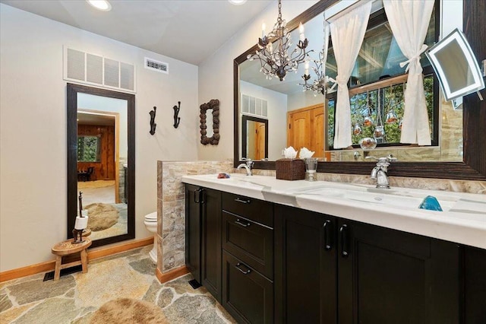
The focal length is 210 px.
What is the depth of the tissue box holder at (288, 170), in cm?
163.8
